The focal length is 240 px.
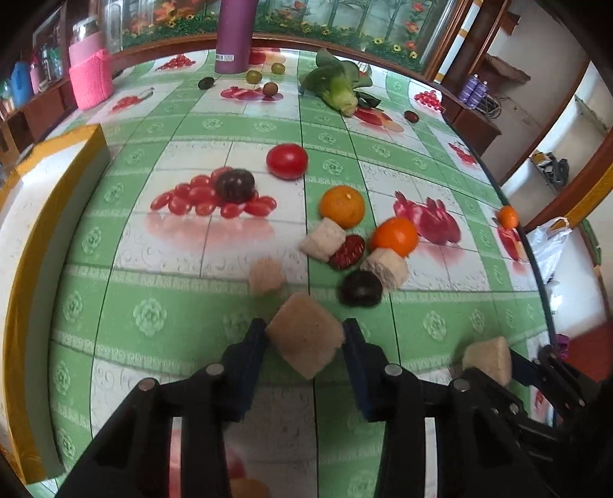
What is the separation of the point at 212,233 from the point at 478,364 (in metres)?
0.199

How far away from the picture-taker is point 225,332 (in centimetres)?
12.1

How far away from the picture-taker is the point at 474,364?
11.6 cm

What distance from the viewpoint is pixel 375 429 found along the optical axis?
4.29 inches

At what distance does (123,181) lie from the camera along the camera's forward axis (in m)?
0.152

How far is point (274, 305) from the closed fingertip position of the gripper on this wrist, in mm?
20

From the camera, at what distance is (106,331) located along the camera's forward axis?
101mm

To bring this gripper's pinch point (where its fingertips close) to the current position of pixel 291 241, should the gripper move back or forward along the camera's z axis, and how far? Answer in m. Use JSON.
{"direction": "forward", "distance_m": 0.027}

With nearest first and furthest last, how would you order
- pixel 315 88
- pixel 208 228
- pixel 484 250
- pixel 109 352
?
pixel 109 352 → pixel 208 228 → pixel 484 250 → pixel 315 88

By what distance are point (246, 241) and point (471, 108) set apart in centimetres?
149.8

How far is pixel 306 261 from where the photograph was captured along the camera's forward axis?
0.500ft

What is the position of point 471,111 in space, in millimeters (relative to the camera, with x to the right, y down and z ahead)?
(935, -846, 845)

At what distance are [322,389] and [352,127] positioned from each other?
0.284m

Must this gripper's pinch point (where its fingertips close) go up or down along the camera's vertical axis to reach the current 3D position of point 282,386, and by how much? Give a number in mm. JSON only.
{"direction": "down", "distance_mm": 31}

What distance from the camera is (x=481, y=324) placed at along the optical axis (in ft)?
0.527

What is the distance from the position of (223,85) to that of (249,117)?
129 millimetres

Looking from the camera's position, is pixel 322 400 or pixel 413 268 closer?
pixel 322 400

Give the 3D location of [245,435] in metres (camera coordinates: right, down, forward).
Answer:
(-0.030, 0.089, 0.096)

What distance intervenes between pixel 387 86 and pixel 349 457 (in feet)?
1.944

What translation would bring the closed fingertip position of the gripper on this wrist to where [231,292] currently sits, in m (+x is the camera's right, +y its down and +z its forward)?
(-0.041, -0.018, 0.002)

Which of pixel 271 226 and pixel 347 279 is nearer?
pixel 347 279

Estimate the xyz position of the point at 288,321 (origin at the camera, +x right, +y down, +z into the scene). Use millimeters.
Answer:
(-7, 27, 109)

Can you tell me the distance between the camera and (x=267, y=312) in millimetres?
132

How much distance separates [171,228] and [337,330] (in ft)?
0.409

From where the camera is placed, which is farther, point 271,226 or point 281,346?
point 271,226

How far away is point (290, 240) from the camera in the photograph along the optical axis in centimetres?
15.7

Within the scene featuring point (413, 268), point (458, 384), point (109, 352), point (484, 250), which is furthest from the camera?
point (484, 250)
